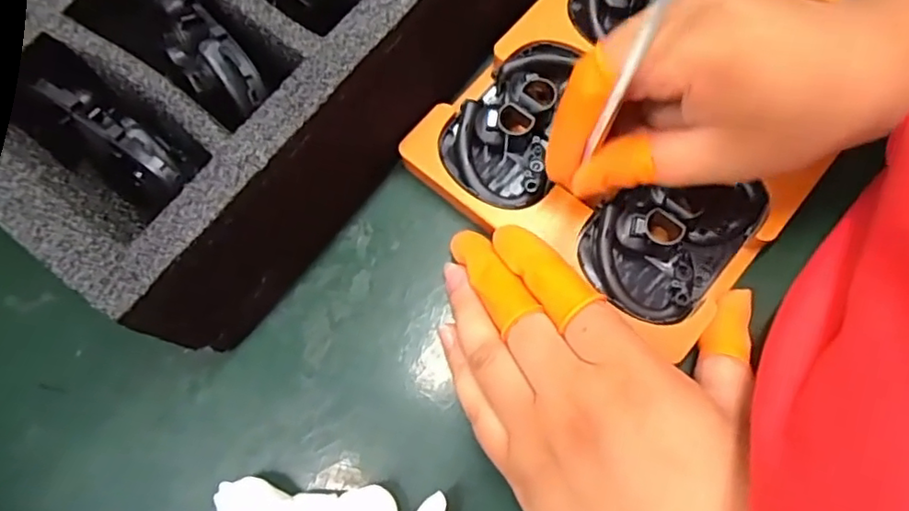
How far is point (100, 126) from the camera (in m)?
0.218
